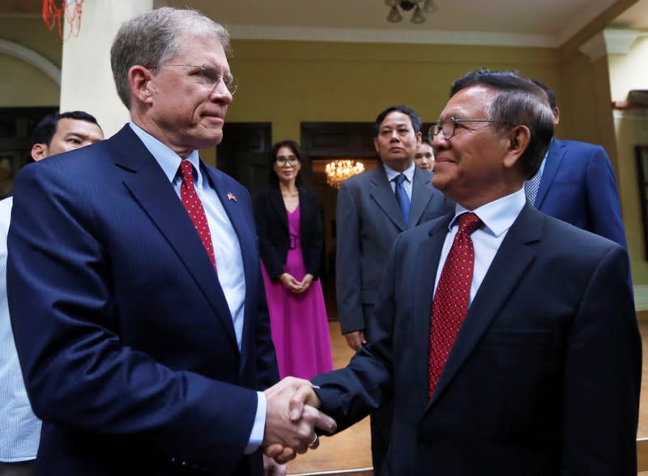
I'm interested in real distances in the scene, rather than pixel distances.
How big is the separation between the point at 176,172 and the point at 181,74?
0.22 meters

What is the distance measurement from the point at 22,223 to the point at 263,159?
5659mm

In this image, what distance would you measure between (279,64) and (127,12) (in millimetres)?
3649

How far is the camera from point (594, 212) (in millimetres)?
1838

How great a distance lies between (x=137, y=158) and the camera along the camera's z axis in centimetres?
104

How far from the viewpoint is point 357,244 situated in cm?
239

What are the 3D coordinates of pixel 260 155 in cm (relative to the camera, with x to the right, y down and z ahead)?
(-85, -110, 645)

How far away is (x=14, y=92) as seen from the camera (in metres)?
5.80

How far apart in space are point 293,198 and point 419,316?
7.74 feet

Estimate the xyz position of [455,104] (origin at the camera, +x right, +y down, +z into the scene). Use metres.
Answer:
(0.32, -0.32, 1.16)

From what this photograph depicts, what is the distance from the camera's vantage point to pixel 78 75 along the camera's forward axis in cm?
298

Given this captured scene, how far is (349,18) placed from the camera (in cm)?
631

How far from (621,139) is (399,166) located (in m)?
5.16

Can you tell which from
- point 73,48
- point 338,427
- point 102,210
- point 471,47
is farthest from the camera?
point 471,47

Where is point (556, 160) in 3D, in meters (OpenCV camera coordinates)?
(0.91, -0.30, 1.89)

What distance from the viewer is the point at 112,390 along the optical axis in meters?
0.82

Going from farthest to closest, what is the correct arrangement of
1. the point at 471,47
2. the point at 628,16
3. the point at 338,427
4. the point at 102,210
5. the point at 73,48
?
1. the point at 471,47
2. the point at 628,16
3. the point at 73,48
4. the point at 338,427
5. the point at 102,210

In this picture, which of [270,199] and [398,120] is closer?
[398,120]

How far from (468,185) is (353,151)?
5.57 meters

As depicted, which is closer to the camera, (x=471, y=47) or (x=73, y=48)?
(x=73, y=48)

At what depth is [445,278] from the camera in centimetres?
113

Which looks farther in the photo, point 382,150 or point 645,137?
point 645,137

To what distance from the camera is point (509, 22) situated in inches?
258
